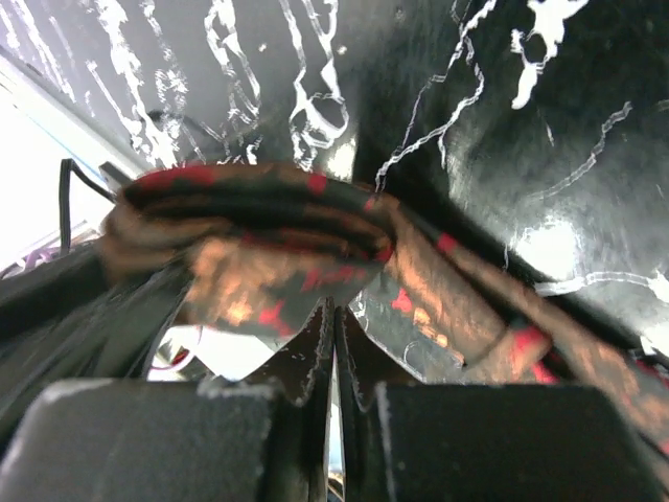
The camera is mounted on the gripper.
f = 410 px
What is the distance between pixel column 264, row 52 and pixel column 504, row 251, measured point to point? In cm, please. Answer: Roughly 11.6 cm.
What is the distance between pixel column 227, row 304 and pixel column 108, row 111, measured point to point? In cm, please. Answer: Roughly 23.9 cm.
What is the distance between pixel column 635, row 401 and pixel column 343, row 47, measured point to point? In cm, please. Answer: Roughly 15.3 cm.
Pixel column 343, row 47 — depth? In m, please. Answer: Somewhere near 0.132 m.
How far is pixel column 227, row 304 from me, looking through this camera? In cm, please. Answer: Close to 14.4 cm.
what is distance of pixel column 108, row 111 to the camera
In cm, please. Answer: 30.0 cm or so.
